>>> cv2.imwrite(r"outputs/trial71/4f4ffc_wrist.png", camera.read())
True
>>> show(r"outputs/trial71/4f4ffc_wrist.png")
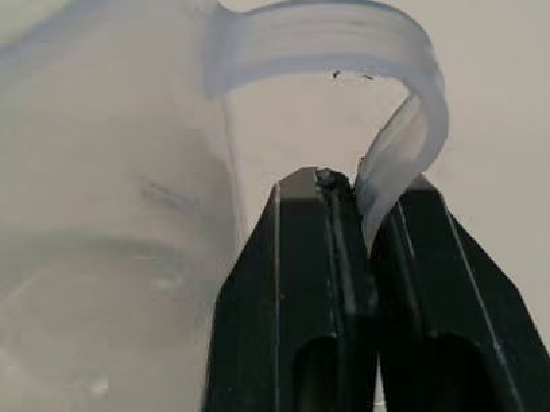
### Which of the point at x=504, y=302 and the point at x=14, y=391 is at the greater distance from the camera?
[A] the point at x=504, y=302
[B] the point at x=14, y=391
B

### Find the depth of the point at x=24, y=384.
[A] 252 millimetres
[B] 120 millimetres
B

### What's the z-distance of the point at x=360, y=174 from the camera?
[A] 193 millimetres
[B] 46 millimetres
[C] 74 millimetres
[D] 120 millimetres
C

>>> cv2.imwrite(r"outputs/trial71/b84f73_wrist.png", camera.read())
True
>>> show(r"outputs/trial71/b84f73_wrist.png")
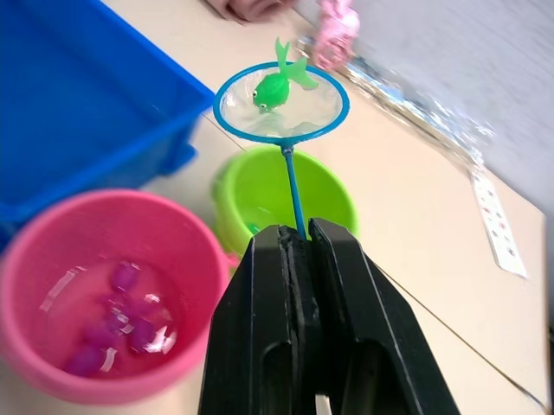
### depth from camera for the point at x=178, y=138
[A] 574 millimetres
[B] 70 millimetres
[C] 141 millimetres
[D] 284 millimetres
D

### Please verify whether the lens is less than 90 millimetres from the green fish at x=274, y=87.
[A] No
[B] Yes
A

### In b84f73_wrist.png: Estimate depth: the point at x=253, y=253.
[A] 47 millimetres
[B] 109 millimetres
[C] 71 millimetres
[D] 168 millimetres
C

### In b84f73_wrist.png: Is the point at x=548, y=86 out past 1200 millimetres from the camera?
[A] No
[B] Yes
A

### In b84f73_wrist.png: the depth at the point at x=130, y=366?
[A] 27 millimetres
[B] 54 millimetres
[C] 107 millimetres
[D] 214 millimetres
D

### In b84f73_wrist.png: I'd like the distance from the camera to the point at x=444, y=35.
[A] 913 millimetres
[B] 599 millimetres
B

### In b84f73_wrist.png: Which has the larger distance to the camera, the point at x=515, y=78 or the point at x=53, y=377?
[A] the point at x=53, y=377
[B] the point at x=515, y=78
B

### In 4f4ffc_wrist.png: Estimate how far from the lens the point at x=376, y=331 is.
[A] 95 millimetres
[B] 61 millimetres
B

